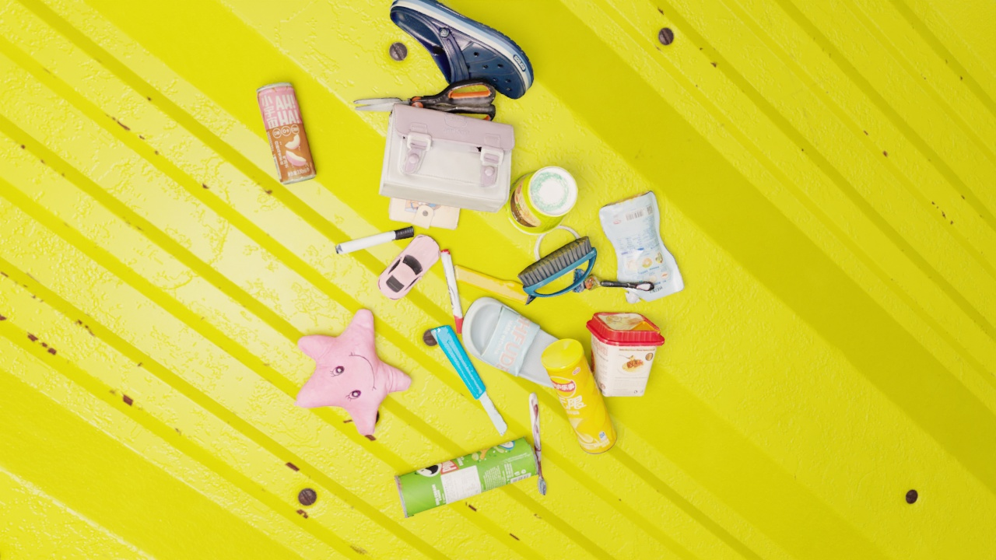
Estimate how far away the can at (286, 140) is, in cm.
109.7
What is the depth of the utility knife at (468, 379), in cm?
121.9
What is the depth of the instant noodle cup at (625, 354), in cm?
123.5
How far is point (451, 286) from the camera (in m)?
1.185
